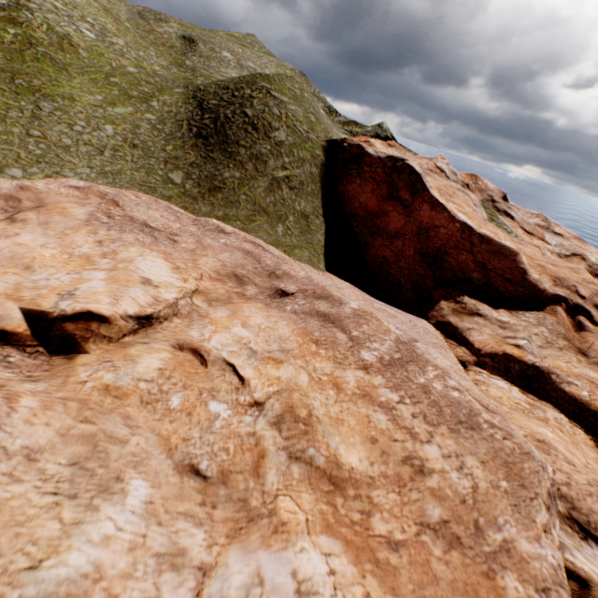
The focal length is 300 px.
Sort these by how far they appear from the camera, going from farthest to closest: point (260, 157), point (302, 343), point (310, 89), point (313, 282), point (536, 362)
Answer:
1. point (310, 89)
2. point (260, 157)
3. point (536, 362)
4. point (313, 282)
5. point (302, 343)

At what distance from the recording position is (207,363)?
13.4 m

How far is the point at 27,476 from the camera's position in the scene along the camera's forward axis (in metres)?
8.48

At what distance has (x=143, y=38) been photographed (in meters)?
46.8

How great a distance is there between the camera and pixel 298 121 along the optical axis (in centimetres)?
3086

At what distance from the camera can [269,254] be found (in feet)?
67.5

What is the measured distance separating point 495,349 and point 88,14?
61237 millimetres

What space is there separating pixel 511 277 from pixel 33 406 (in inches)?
1232

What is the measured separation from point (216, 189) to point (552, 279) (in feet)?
98.2

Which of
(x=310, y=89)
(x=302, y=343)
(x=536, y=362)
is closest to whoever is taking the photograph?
(x=302, y=343)

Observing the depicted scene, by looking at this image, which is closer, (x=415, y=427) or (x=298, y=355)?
(x=415, y=427)

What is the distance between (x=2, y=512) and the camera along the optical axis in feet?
24.9

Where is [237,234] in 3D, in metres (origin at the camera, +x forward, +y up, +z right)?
(21.44, 4.66, -4.39)

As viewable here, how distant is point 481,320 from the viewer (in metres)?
23.5

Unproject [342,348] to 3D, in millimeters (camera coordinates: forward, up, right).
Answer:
(14727, -2462, 2140)

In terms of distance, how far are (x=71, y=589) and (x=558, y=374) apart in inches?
1011

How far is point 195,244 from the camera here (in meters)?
18.8

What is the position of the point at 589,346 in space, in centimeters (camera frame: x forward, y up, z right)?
(2350, -371, 2280)

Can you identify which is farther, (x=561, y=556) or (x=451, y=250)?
(x=451, y=250)

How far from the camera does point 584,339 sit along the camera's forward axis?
23938 millimetres

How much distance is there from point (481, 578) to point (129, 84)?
148 ft

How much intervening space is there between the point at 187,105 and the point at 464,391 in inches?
1370

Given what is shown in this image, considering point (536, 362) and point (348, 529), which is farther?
point (536, 362)
